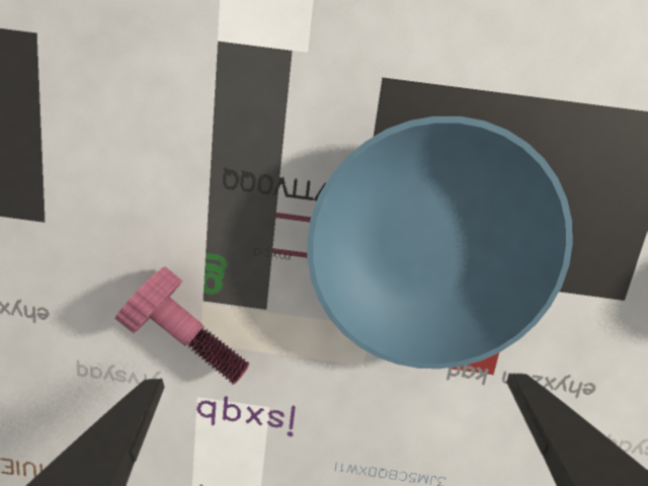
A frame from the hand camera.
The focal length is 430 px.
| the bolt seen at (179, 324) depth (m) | 0.237 |
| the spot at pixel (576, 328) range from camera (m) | 0.254 |
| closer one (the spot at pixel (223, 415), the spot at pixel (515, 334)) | spot at pixel (515, 334) |
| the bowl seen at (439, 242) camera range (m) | 0.241 |
